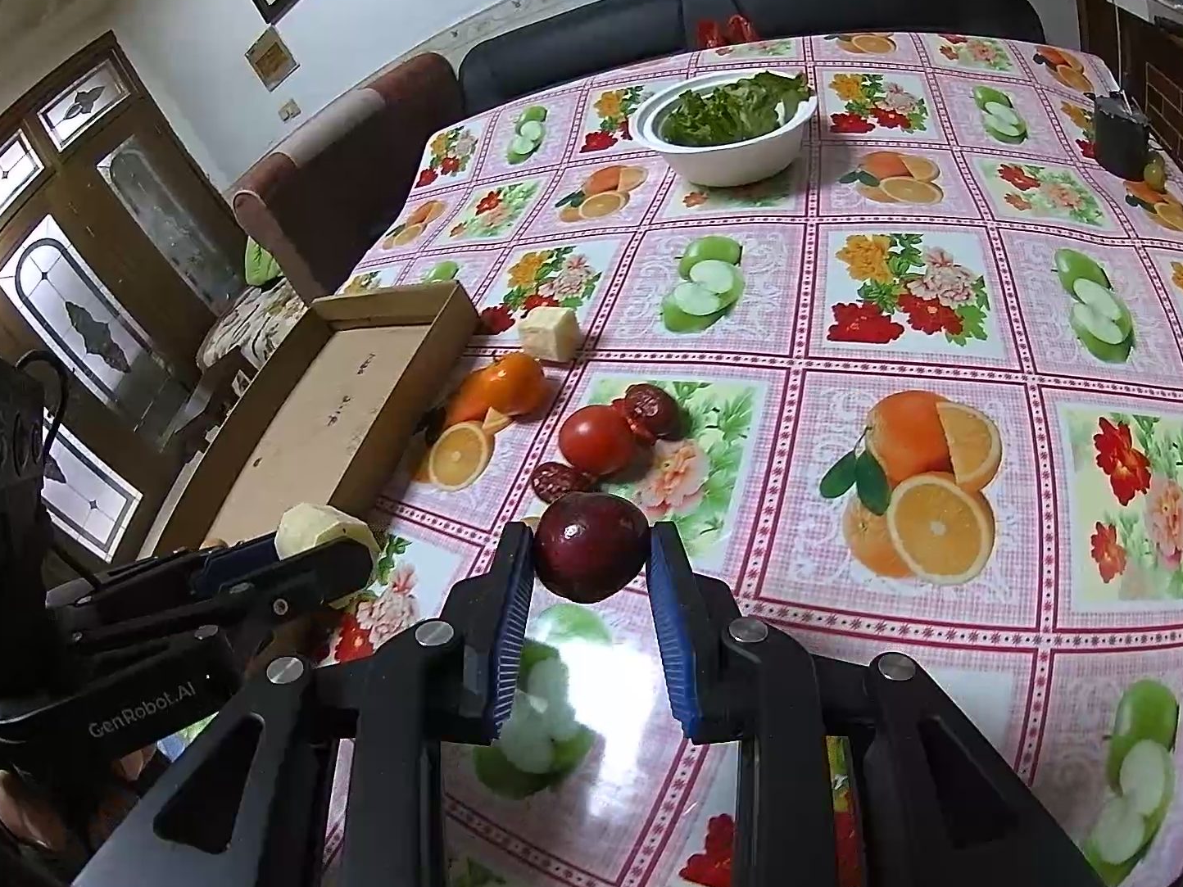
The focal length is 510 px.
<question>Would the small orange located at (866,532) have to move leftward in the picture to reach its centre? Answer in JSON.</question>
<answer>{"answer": "yes"}</answer>
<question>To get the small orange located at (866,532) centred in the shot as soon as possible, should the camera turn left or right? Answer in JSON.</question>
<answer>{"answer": "right"}</answer>
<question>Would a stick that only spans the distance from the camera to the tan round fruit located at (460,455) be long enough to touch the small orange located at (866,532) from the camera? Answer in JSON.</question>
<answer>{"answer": "yes"}</answer>
